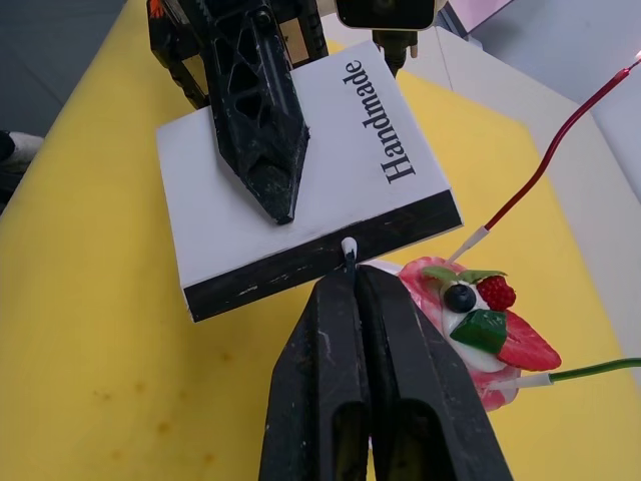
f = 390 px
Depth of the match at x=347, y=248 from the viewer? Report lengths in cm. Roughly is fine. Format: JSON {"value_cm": 11}
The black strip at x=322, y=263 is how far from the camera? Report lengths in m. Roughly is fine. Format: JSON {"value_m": 0.11}
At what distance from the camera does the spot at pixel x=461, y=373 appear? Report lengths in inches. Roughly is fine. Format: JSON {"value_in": 3}
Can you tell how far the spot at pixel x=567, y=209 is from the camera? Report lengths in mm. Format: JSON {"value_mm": 510}
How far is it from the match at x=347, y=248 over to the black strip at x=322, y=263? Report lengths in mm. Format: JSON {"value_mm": 9}
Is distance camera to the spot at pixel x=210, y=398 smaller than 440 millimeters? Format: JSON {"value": true}
